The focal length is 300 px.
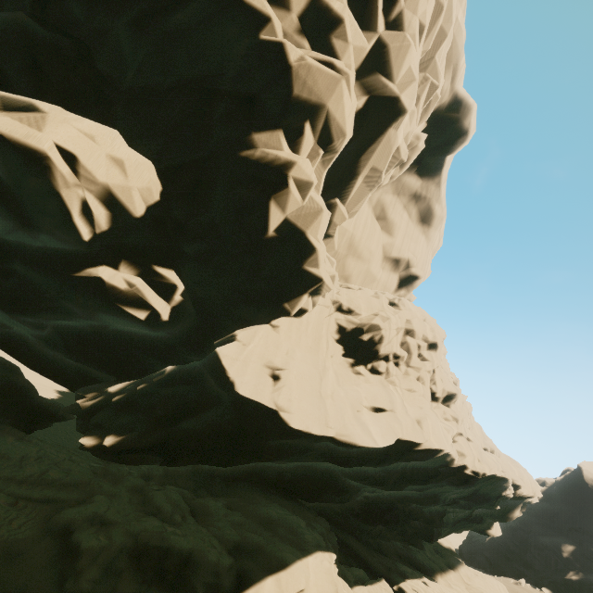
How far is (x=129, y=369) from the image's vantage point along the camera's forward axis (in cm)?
1347

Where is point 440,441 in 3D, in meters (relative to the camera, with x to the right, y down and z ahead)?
(5.08, 5.11, 10.45)

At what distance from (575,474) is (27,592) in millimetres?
77888

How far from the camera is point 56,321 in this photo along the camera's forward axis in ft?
39.1

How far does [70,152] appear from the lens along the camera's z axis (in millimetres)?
7684

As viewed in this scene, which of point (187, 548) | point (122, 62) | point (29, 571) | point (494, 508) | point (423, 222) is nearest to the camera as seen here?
point (29, 571)

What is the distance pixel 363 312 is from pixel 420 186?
1597 centimetres

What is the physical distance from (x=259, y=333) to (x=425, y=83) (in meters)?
18.4

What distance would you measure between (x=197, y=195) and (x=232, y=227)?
1.69m

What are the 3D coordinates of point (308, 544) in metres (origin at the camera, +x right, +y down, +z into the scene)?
(0.46, 9.91, 11.85)

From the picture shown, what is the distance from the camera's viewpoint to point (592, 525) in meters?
45.2

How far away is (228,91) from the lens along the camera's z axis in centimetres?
1109

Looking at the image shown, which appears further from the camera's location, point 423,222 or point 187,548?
point 423,222

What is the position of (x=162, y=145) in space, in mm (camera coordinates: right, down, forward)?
(-4971, -5590, 11008)

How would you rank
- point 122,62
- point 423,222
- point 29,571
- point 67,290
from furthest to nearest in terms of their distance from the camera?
point 423,222 → point 122,62 → point 67,290 → point 29,571

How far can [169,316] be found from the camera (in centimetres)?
1135

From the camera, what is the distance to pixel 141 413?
30.8ft

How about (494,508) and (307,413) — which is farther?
(494,508)

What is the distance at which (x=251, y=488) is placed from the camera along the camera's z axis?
16.0m

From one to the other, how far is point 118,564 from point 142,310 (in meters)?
7.34

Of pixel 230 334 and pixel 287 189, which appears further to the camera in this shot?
pixel 230 334

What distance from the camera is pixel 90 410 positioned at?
1013cm

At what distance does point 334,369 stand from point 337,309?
4.82 m
